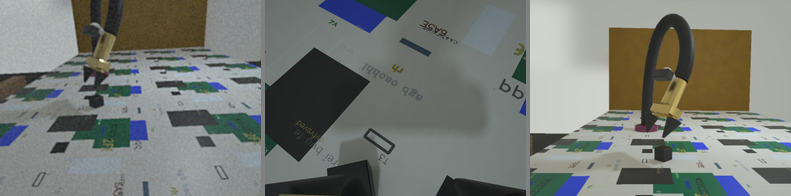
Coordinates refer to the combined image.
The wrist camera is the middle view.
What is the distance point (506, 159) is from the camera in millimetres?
183

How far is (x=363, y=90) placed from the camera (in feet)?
0.710

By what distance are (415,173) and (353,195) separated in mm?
57

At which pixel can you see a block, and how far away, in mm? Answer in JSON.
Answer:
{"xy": [355, 178], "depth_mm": 148}

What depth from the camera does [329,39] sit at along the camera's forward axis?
25.0cm

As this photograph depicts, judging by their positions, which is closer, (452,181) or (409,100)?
(452,181)

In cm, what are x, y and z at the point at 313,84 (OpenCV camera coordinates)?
(-8.7, -1.5, 22.1)

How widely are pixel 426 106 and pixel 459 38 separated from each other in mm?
102

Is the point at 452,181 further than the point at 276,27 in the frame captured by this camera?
No

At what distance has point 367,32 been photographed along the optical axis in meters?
0.256

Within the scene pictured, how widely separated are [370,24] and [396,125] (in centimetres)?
13.9

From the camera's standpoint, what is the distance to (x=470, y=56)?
23.7 centimetres

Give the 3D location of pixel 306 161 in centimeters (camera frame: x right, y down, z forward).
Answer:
(-7.9, 5.6, 18.3)

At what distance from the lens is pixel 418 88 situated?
217 mm

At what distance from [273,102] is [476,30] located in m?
0.244

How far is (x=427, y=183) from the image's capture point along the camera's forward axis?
17.4cm

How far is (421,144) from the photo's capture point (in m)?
0.189

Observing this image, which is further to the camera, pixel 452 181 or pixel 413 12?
pixel 413 12
